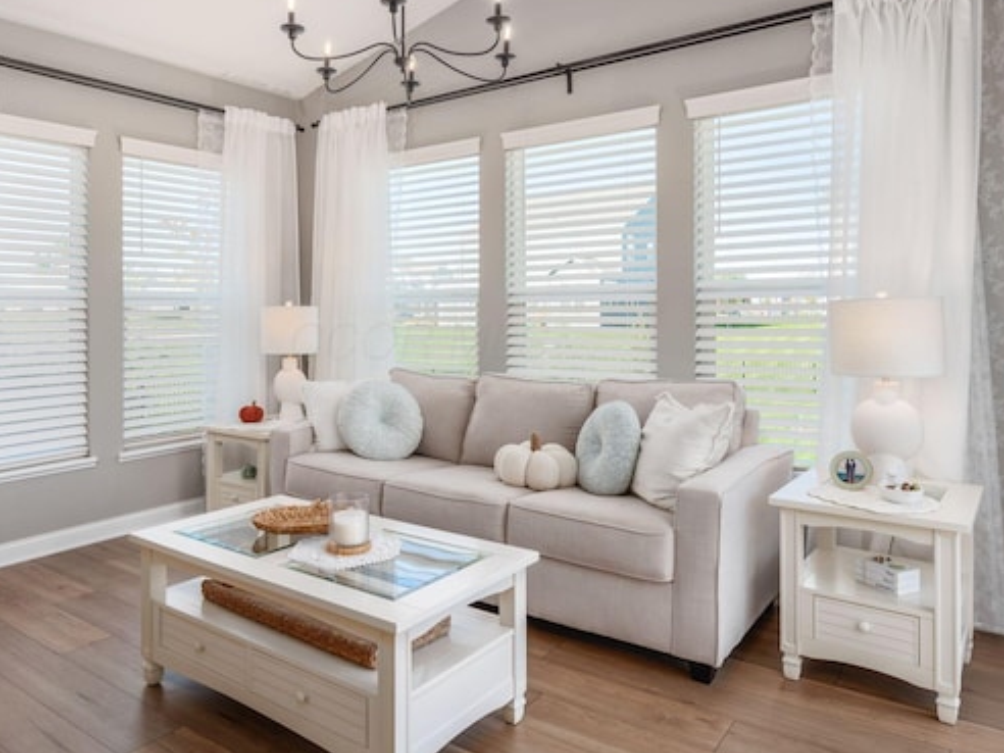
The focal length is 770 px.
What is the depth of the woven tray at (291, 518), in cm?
249.4
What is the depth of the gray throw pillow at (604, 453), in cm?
296.9
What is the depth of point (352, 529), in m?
2.301
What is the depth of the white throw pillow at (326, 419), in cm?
390.0
